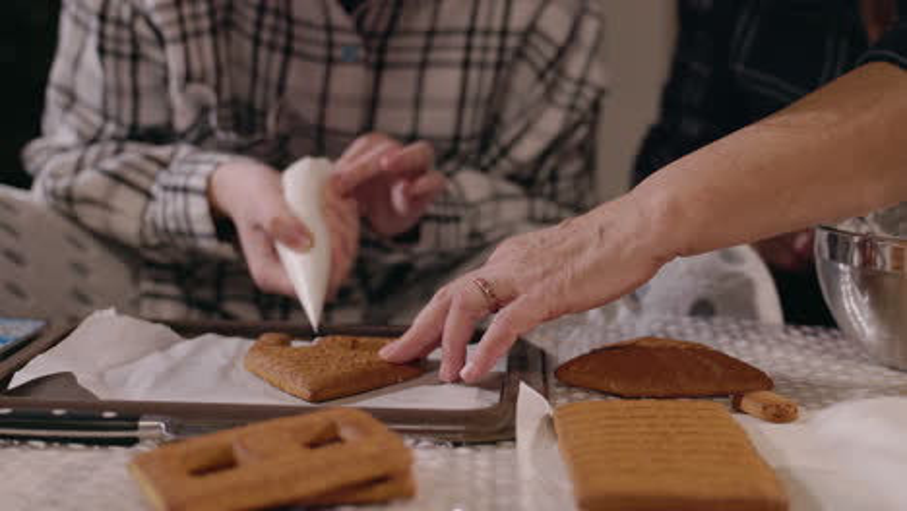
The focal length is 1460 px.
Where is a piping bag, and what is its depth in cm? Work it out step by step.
Location: (314, 219)
Endpoints: (307, 159), (314, 331)
Apparent span = √((314 − 307)² + (331 − 159)²) = 172 px
True span ≈ 14.7 cm
Distance = focal length × true span / apparent span = 1460 × 14.7 / 172 = 124.8 cm
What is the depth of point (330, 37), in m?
1.535
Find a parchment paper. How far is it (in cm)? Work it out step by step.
Location: (214, 372)
Endpoints: (31, 360), (497, 399)
Apparent span = √((497 − 31)² + (399 − 360)²) = 468 px
True span ≈ 33.7 cm
Distance = focal length × true span / apparent span = 1460 × 33.7 / 468 = 105.1 cm
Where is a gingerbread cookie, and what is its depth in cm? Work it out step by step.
Location: (661, 370)
Endpoints: (561, 366), (770, 378)
Apparent span = √((770 − 561)² + (378 − 366)²) = 209 px
True span ≈ 14.9 cm
Distance = focal length × true span / apparent span = 1460 × 14.9 / 209 = 104.1 cm
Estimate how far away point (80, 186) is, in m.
1.458
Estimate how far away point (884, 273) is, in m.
1.055
